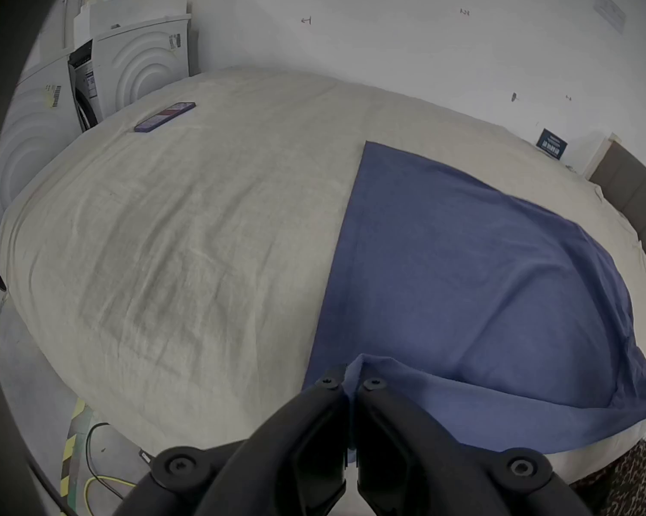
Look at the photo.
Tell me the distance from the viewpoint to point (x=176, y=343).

176 millimetres.

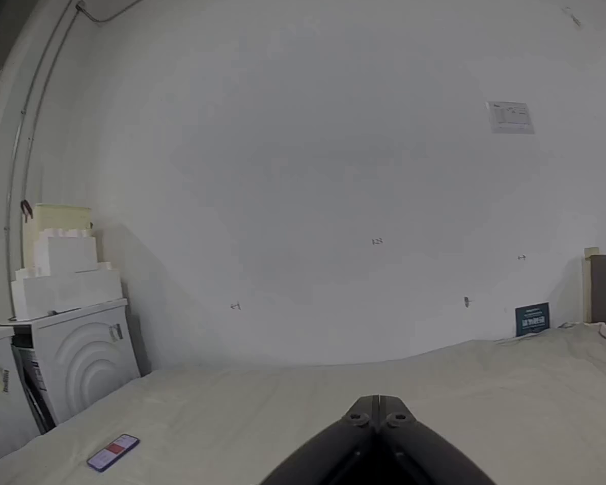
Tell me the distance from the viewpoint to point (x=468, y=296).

1008 millimetres.

